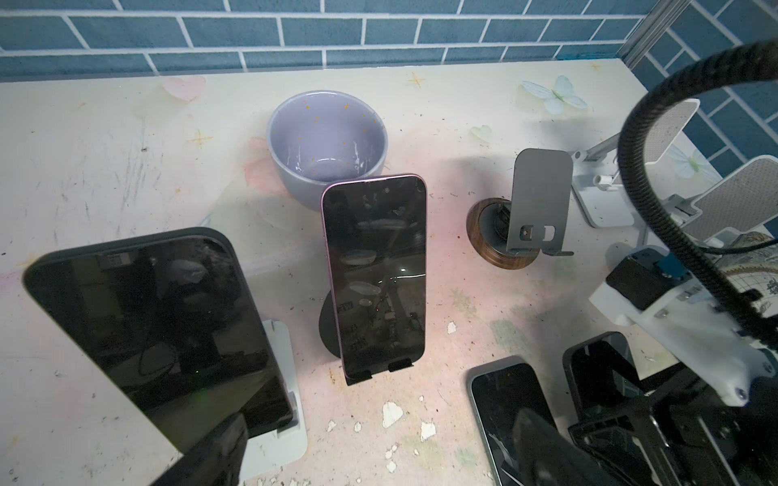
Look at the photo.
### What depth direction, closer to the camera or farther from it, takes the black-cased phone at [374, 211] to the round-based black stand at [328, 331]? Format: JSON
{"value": "farther"}

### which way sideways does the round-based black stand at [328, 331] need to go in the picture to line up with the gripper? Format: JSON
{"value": "right"}

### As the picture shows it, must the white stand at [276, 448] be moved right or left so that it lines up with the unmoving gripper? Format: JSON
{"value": "right"}

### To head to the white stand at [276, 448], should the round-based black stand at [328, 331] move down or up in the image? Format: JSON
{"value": "down"}

